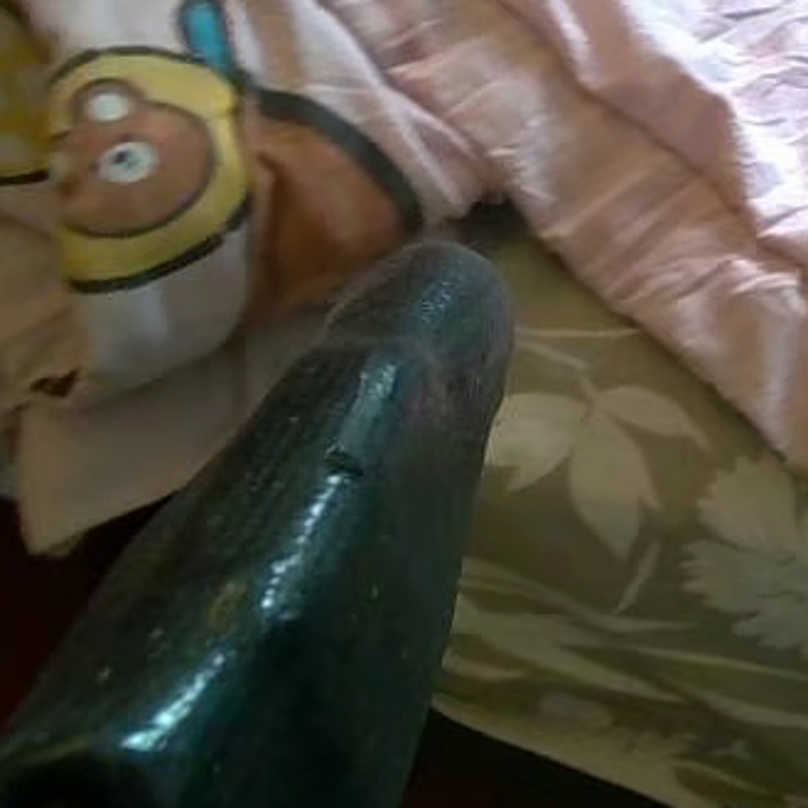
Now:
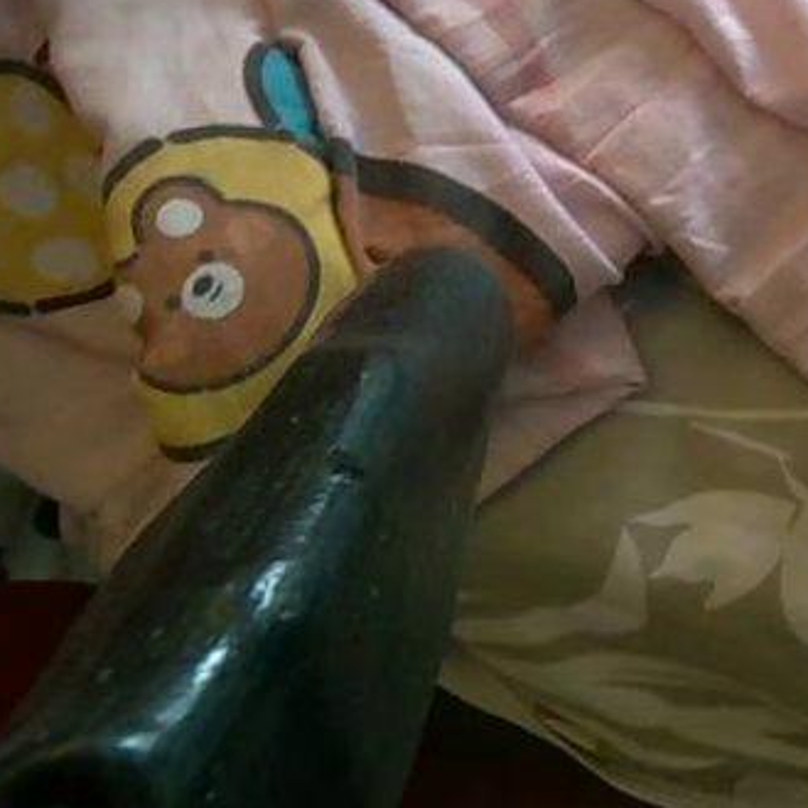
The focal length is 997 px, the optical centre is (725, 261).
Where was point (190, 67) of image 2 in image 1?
[132, 5]
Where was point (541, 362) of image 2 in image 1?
hidden
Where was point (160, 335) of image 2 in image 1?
[80, 190]
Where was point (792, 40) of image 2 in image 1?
[617, 43]
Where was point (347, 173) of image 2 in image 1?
[249, 96]
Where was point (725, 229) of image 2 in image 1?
[552, 183]
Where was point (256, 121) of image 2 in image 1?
[180, 49]
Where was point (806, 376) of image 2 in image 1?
[606, 303]
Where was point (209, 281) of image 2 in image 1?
[126, 155]
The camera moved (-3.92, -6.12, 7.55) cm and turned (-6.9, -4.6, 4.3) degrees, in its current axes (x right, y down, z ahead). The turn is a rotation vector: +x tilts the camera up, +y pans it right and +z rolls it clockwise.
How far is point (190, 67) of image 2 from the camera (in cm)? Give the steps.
Match in image 1: (132, 5)
Lens distortion: small
With the camera's turn undone = (132, 5) rotated by (6.9, 4.6, -4.3) degrees = (196, -70)
Parallax in y = -70 - 67 = -137 px
Pixels from centre = -70 - 261 = -331 px
Depth = (focal length · move down - pixels from centre · move ahead) / parallax = (997 · (-6.12) - (-331) · 7.55) / (-137) = (-6101.64 - (-2499.05)) / (-137) = -3602.59 / (-137) = 26.3 cm
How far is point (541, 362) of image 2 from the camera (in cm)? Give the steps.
Match in image 1: hidden, so can't triangulate
Estimated depth ≈ 29.1 cm
